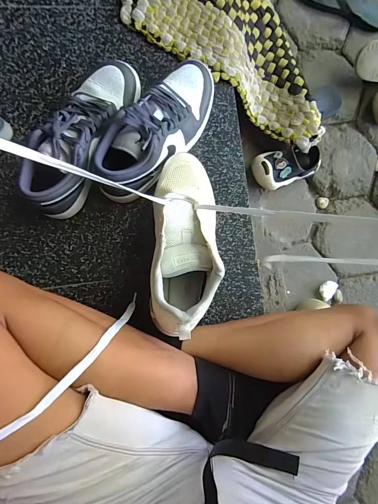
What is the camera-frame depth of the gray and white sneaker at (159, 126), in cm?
49.9
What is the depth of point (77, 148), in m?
0.425
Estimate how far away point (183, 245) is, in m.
0.410
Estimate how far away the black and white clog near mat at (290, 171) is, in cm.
69.7
